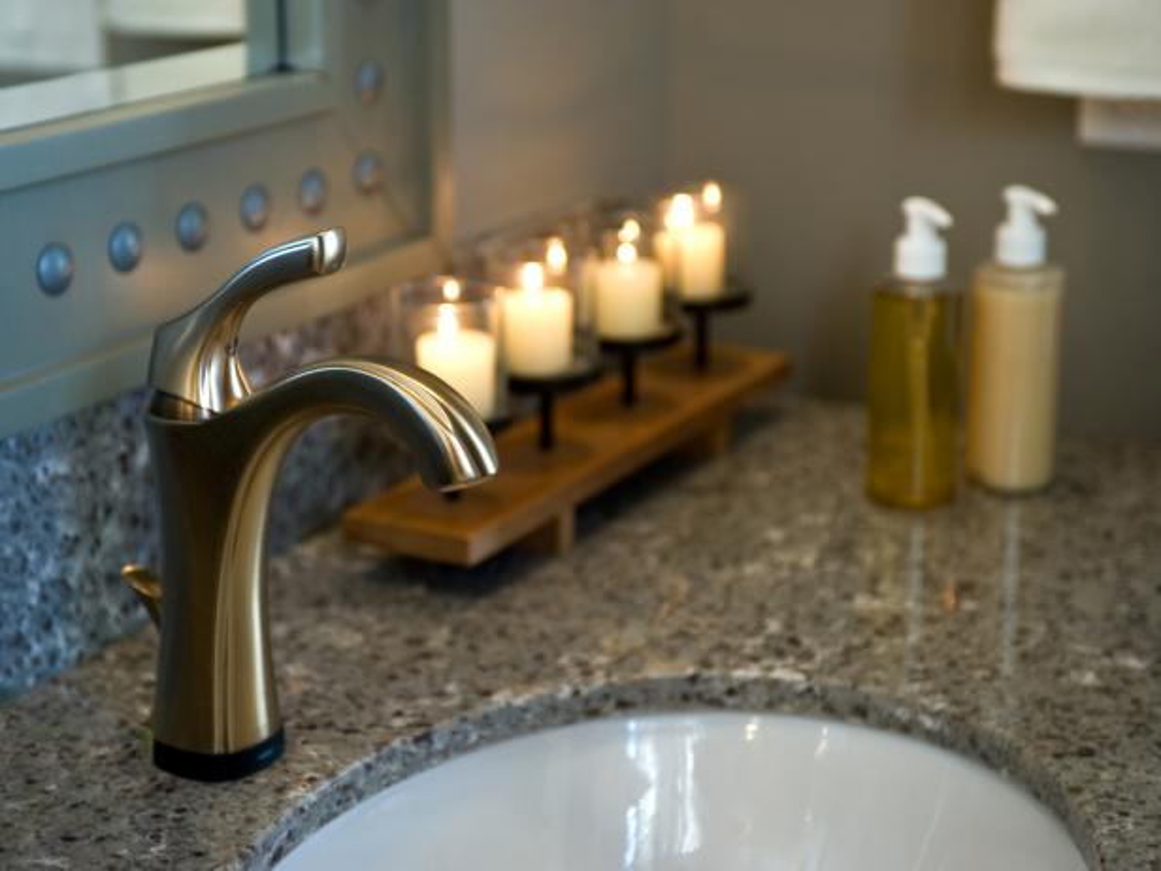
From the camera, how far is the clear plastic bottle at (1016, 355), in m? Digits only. 1.608
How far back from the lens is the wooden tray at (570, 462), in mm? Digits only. 1567
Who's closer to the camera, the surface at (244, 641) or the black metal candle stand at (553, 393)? surface at (244, 641)
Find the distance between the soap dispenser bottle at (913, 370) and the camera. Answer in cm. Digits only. 159.5
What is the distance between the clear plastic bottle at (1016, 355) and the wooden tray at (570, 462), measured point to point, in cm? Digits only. 26.0
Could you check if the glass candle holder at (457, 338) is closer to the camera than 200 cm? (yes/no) Yes
